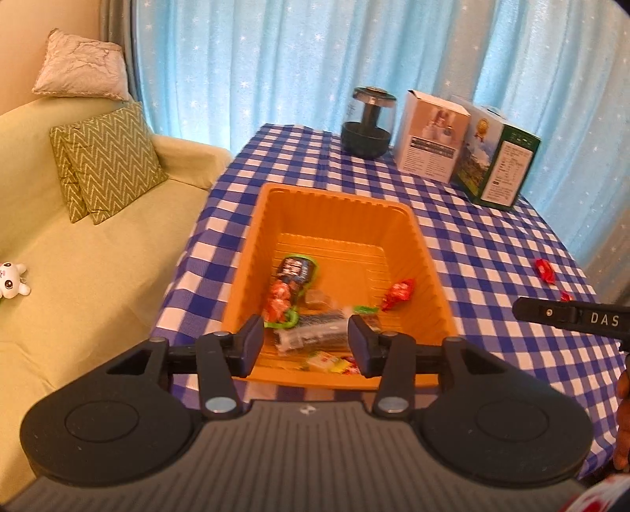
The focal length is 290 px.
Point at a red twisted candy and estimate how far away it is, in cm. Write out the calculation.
Pixel: (398, 294)
Edges: (382, 302), (414, 285)
Size in pixels = sqrt((414 - 382)**2 + (302 - 285)**2) = 36 px
Real size ~ 4.3 cm
Depth = focal length * real size / size in pixels = 290 * 4.3 / 36 = 34.6 cm
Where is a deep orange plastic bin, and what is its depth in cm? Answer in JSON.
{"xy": [430, 272], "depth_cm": 31.6}
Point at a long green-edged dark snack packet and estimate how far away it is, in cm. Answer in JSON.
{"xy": [291, 286], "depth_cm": 31.4}
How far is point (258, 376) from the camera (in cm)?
20.1
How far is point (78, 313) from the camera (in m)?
0.62
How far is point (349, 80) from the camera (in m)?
0.84
